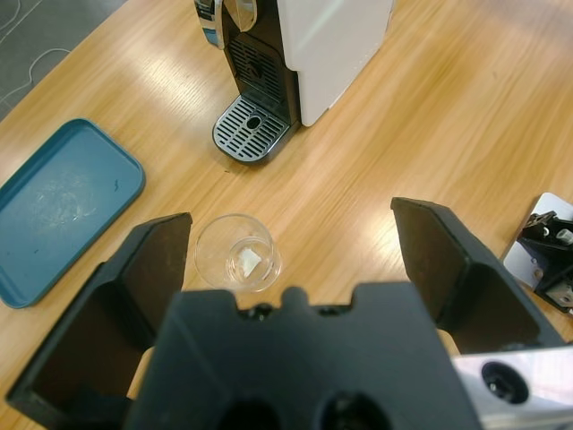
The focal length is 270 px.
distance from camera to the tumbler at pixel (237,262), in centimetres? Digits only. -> 31.9
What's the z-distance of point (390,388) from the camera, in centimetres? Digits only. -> 4.1
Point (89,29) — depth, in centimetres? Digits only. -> 152.7
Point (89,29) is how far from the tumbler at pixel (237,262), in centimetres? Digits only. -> 207.2
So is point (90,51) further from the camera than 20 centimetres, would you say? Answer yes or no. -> yes
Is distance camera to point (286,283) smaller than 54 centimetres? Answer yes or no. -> yes
